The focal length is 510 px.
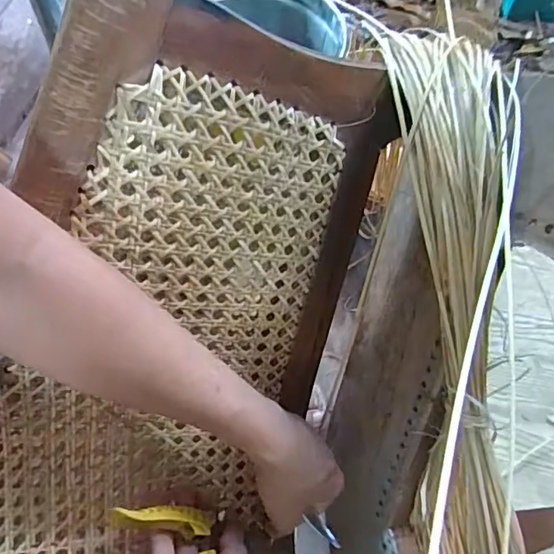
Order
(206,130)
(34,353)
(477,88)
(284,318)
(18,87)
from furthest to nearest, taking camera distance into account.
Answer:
(18,87) > (284,318) > (477,88) > (206,130) > (34,353)

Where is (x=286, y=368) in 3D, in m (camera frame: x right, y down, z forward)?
(0.008, 0.082, 0.459)

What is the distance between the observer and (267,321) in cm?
42.6

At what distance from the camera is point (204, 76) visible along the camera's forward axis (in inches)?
12.97

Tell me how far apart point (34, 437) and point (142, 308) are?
165 millimetres

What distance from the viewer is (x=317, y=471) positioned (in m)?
0.41

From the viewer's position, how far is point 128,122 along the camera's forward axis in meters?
0.32

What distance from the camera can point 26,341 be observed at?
0.934ft

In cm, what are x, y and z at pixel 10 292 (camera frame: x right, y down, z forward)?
(-13.8, 0.8, 26.3)

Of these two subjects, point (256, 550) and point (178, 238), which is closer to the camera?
point (178, 238)

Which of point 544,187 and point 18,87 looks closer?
point 544,187

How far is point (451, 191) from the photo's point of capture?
0.35m

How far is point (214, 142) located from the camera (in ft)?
1.14

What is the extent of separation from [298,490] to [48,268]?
25.4 cm

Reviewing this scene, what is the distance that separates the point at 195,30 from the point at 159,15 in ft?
0.08

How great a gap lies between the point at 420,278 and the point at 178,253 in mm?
209

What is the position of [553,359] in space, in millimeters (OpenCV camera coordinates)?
(460, 136, 859)

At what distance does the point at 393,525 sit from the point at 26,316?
1.192ft

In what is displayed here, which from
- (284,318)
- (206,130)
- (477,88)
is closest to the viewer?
(206,130)

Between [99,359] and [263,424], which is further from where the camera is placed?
[263,424]

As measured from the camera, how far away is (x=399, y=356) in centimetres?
46.1

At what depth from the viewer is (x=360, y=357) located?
1.669 ft

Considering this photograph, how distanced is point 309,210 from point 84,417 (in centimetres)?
23.8
